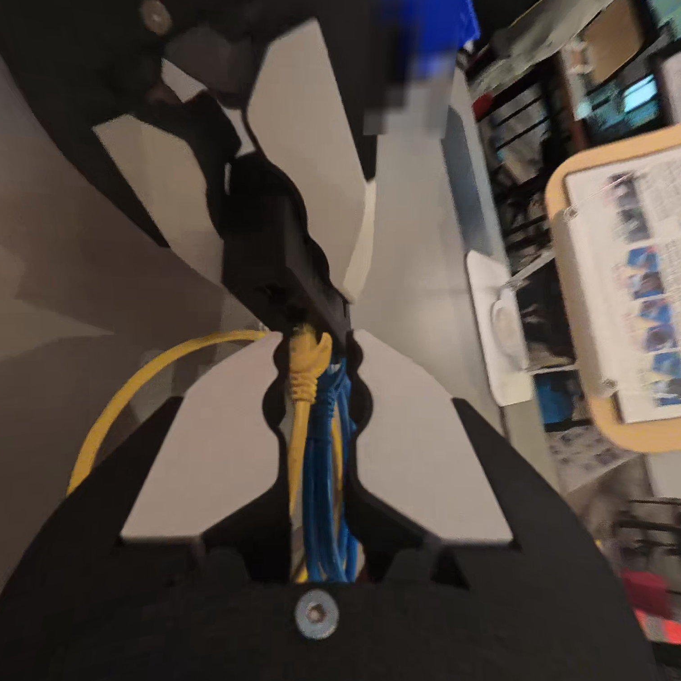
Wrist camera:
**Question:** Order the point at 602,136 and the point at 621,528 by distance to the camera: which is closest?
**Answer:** the point at 602,136

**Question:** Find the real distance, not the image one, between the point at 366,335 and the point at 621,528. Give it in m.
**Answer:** 5.019m

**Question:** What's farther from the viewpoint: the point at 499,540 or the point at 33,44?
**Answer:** the point at 33,44

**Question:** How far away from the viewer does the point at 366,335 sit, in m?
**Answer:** 0.122m

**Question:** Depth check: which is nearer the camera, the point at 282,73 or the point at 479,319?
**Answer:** the point at 282,73

